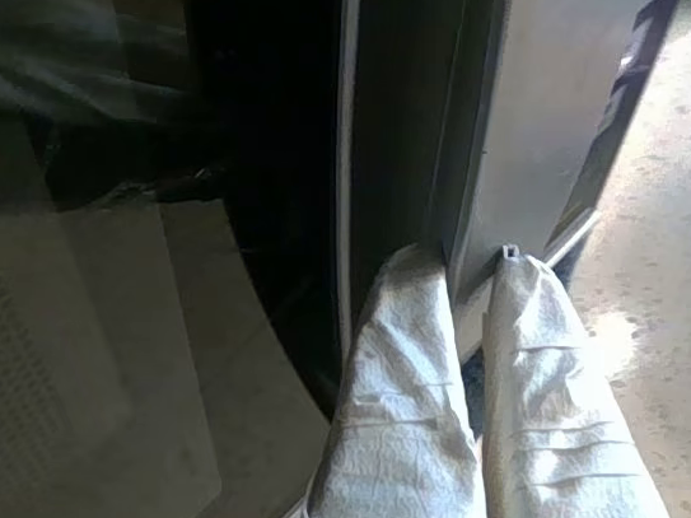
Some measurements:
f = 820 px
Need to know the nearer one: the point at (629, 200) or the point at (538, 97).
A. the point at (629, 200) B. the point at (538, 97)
B
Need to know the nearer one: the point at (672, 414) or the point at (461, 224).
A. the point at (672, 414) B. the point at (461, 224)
B
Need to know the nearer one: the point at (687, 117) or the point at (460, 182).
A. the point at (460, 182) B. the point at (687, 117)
A
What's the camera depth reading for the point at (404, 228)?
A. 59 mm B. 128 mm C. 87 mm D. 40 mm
B
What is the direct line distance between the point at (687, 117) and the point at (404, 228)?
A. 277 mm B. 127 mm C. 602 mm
A
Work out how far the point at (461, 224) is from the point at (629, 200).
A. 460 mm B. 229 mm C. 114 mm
B
